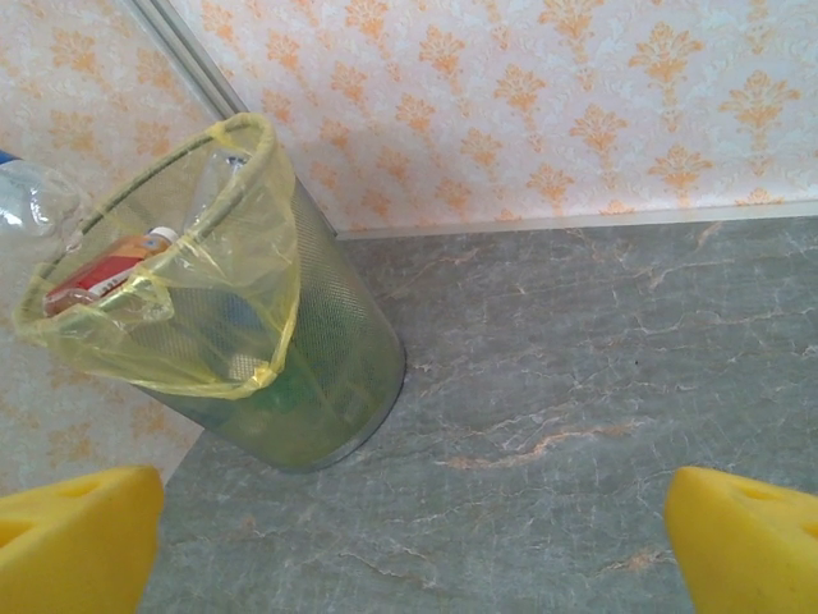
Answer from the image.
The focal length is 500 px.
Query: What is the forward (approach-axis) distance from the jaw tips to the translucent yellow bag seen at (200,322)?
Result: Approximately 22.6 centimeters.
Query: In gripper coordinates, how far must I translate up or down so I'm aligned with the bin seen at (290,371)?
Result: Down: 15.7 centimeters.
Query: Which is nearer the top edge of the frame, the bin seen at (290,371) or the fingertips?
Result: The bin seen at (290,371).
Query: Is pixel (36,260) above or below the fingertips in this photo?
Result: Above.
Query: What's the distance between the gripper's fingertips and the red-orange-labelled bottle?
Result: Approximately 37.5 centimeters.
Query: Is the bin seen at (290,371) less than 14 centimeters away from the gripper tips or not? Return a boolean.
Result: False
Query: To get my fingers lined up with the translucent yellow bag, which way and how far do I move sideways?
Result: Left: 14.4 centimeters.
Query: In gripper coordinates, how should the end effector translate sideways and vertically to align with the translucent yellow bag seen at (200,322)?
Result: Left: 14.4 centimeters, down: 8.6 centimeters.
